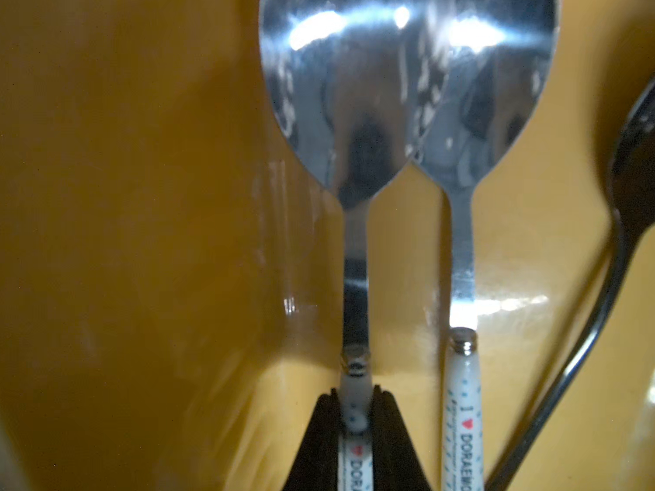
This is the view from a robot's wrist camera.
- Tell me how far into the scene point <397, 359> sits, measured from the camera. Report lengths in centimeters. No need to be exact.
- Measured from the camera, point <397, 359> is 10cm away.
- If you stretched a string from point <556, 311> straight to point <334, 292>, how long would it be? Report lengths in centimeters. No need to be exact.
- As the crow flies, point <556, 311> to point <334, 292> is 7cm.
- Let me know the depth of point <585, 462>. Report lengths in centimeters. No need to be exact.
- Seen from the camera, point <585, 462> lies at a depth of 11cm.
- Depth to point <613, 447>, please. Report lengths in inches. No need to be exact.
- From where the picture was taken, point <613, 447> is about 4in away.
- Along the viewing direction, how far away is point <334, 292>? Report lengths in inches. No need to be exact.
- The distance between the lens and point <334, 292> is 4in.
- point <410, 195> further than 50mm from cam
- yes
